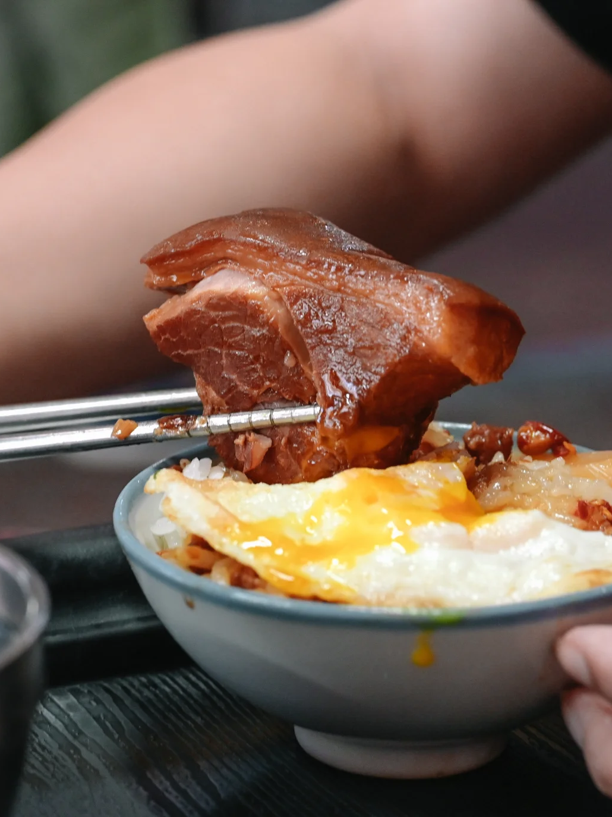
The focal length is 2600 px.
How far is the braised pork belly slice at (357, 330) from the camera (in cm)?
54.7
